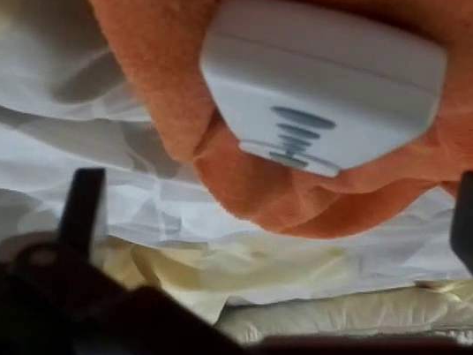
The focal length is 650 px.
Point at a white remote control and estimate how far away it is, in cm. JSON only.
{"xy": [323, 83], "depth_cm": 15.4}
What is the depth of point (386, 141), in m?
0.167
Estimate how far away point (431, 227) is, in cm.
71.5
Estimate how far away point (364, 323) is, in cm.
106.6
